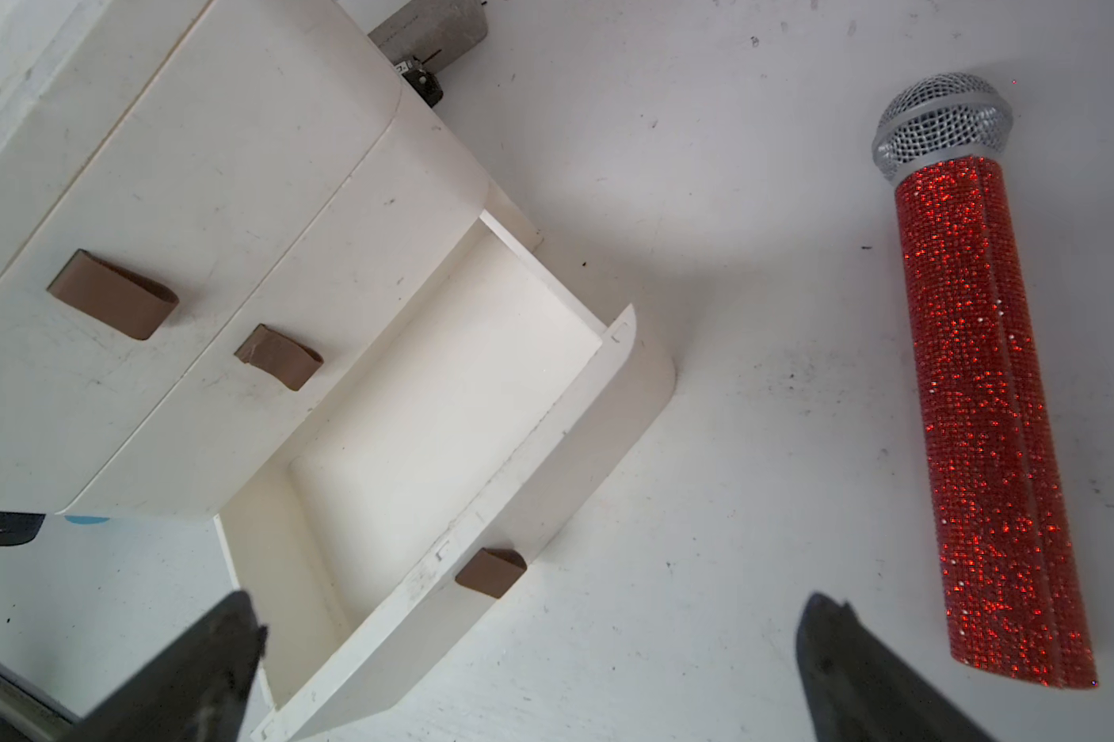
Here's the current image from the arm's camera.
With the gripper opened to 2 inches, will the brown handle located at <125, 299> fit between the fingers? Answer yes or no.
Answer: yes
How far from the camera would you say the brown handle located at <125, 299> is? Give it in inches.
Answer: Maybe 8.2 inches.
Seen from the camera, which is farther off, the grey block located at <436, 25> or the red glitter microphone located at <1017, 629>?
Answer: the grey block
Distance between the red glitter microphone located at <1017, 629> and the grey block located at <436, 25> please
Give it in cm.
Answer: Straight line: 50.0 centimeters.
